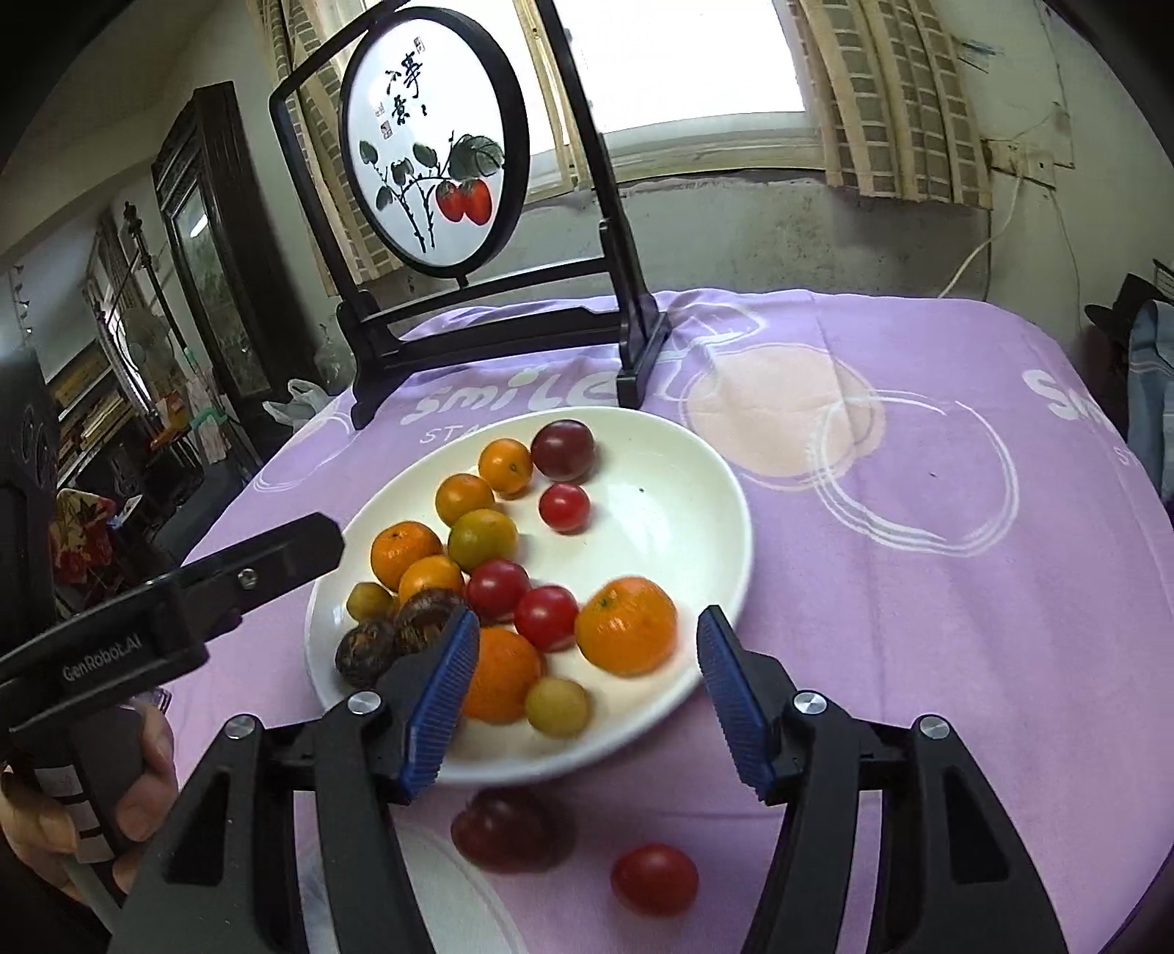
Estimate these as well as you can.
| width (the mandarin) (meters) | 0.043 |
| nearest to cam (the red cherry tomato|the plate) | red cherry tomato |
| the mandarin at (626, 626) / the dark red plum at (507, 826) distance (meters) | 0.093 |
